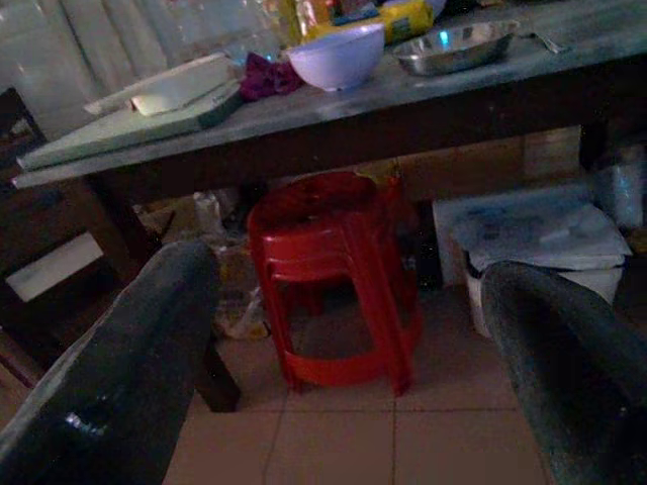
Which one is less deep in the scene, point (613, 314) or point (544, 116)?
point (613, 314)
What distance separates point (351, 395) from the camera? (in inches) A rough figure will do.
40 in
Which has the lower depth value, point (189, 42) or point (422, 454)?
point (422, 454)
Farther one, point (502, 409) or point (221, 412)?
point (221, 412)
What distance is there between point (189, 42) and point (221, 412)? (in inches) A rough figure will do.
40 in
